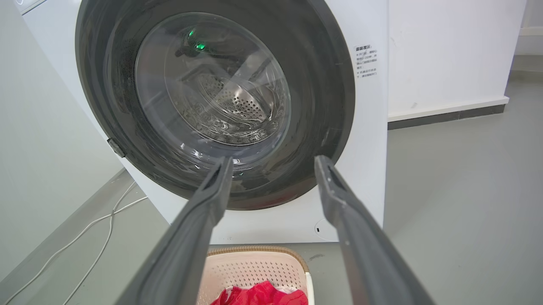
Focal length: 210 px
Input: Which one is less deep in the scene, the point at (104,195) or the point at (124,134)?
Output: The point at (124,134), it seems.
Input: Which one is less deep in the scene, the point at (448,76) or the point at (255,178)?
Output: The point at (255,178), it seems.
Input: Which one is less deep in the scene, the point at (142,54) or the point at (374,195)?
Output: The point at (142,54), it seems.
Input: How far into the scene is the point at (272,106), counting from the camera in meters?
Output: Roughly 0.422 m.
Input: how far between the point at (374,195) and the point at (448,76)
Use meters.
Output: Close to 0.737 m.
